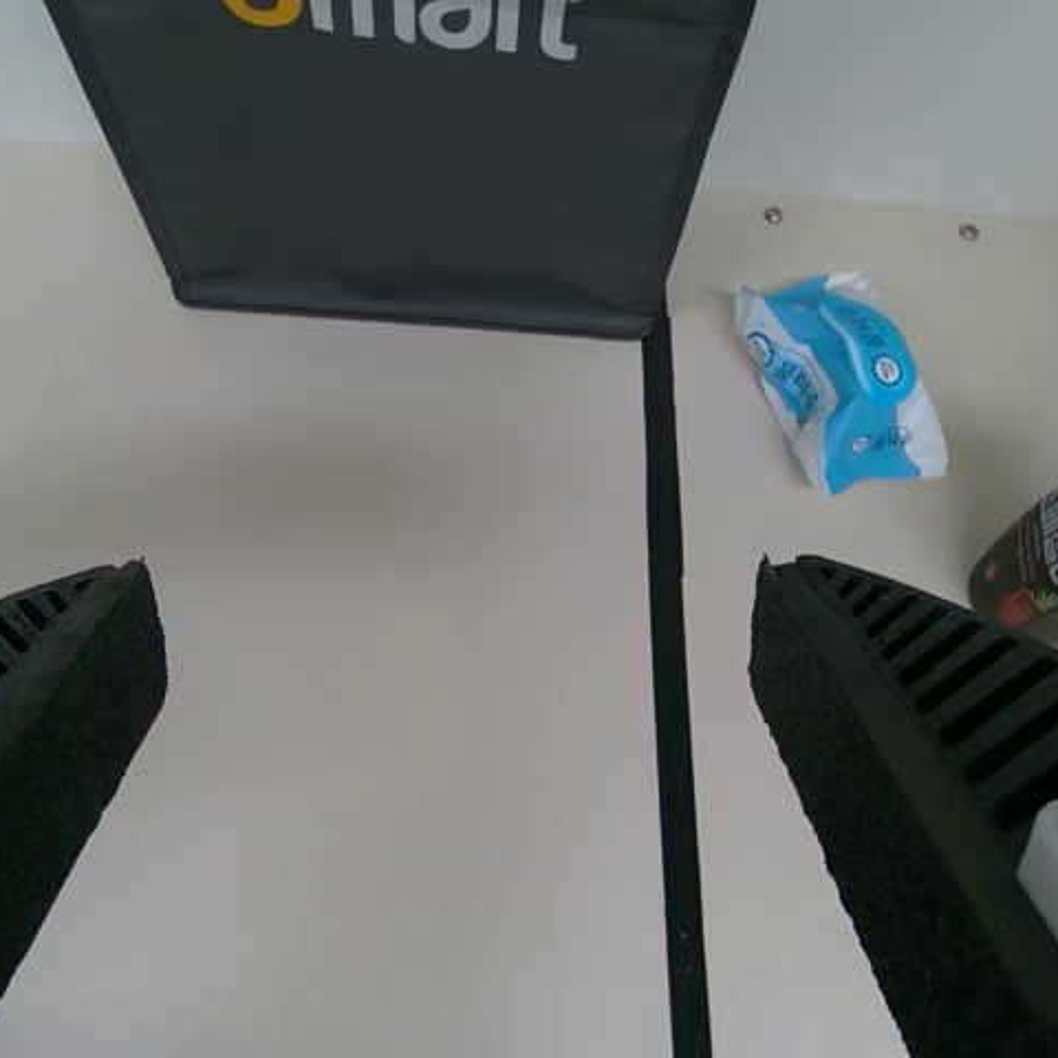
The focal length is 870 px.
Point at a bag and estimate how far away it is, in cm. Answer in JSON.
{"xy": [408, 186], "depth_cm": 44.2}
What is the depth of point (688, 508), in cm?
49.1
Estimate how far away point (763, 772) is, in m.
0.431
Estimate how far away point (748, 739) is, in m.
0.438
